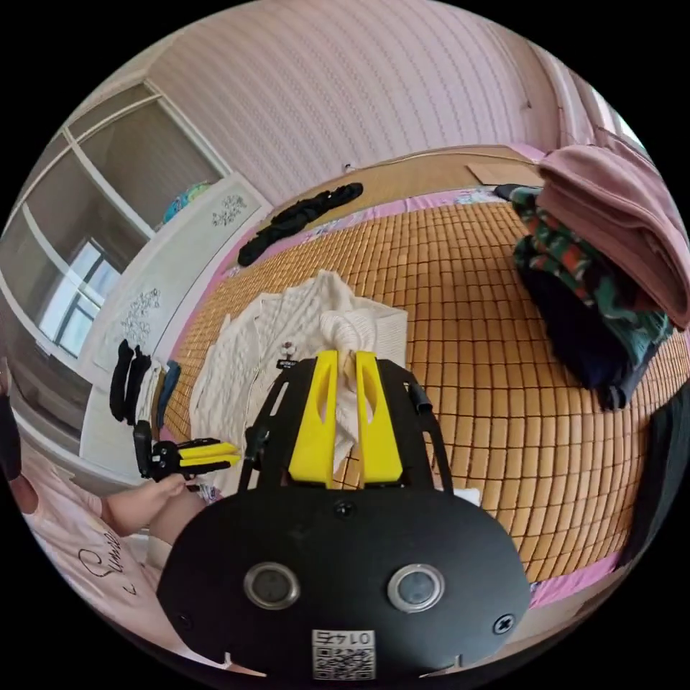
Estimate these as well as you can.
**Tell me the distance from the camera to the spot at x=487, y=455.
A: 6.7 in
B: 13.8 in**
A

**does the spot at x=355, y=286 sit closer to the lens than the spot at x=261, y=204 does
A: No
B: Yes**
B

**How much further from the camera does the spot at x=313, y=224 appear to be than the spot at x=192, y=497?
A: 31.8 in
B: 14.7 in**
B

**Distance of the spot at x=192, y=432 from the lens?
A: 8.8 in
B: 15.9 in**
B

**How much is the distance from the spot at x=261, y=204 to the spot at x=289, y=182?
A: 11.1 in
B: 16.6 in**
A

